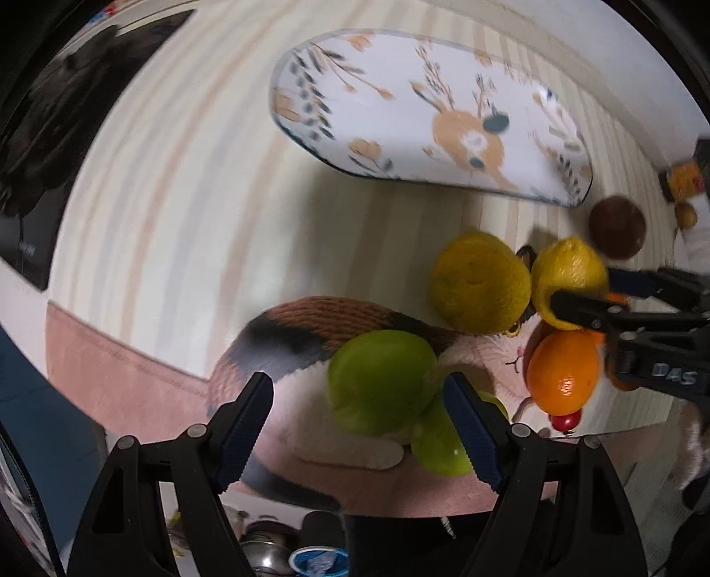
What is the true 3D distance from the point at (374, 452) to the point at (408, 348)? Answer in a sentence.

A straight line from the point at (374, 452) to the point at (408, 348) would be 78 mm long.

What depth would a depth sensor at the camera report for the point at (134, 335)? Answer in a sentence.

The camera is separated from the point at (134, 335) by 136 mm.

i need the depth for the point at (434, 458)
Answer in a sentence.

The range from the camera to the point at (434, 458) is 118 mm.

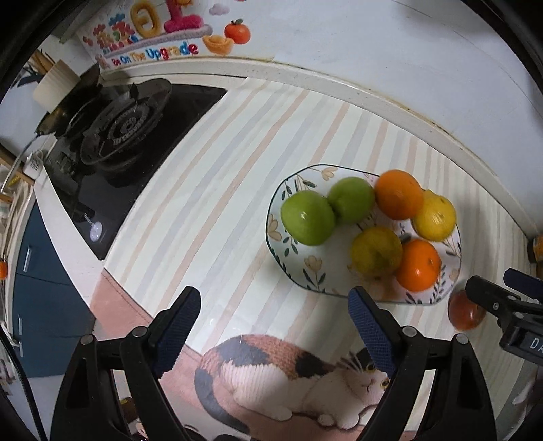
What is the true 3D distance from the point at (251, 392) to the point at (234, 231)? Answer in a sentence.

A straight line from the point at (251, 392) to the point at (234, 231) would be 208 mm long.

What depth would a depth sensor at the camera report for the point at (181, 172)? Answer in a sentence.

The camera is separated from the point at (181, 172) by 292 mm.

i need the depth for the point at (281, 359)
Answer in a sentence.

The range from the camera to the point at (281, 359) is 210 mm.

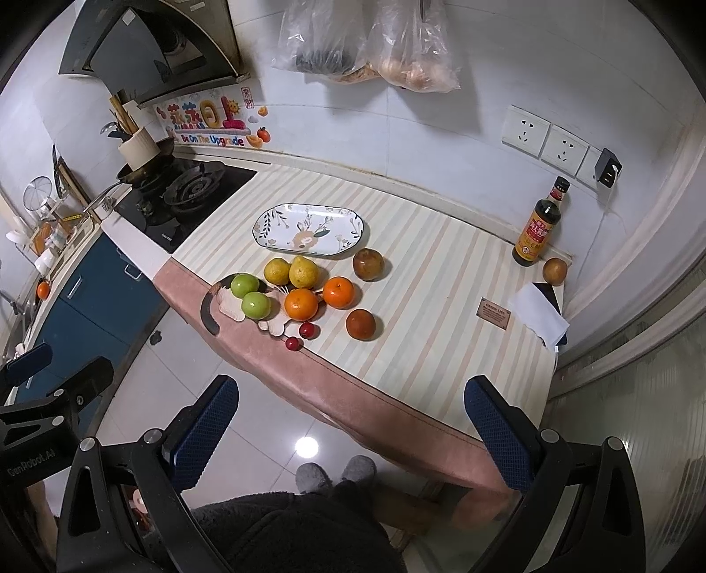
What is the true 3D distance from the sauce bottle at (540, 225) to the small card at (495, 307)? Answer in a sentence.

A straight line from the sauce bottle at (540, 225) to the small card at (495, 307) would be 206 mm long.

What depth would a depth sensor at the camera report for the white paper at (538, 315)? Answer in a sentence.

The camera is separated from the white paper at (538, 315) by 488 mm.

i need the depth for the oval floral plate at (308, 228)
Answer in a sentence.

The range from the camera to the oval floral plate at (308, 228) is 648 mm.

